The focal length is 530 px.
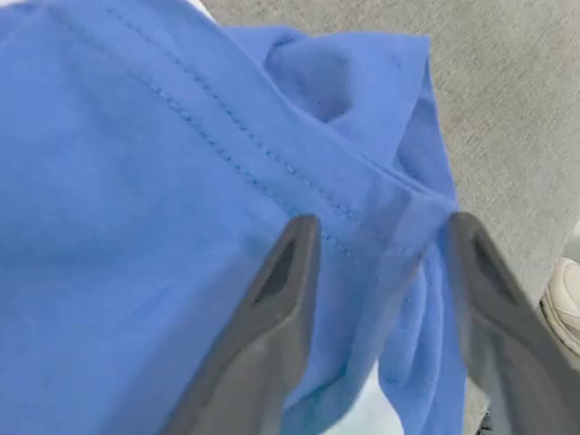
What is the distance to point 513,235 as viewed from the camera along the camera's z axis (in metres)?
0.206

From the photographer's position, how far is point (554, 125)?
23.7cm

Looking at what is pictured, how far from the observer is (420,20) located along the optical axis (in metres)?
0.202

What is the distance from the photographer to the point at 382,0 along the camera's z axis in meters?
0.194

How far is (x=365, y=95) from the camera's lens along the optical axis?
14.2 cm

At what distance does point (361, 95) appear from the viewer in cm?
14.2

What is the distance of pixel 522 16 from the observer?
239 mm

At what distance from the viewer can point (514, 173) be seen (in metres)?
0.216
